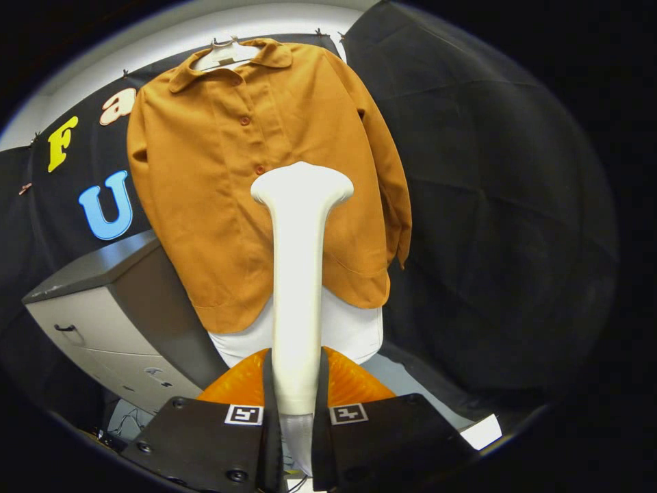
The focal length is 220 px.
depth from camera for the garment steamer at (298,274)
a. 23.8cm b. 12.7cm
b.

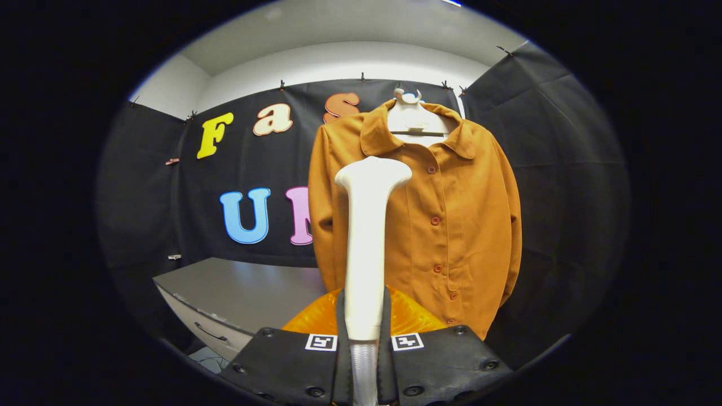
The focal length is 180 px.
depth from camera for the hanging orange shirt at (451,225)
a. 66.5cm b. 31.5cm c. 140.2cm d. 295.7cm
b.

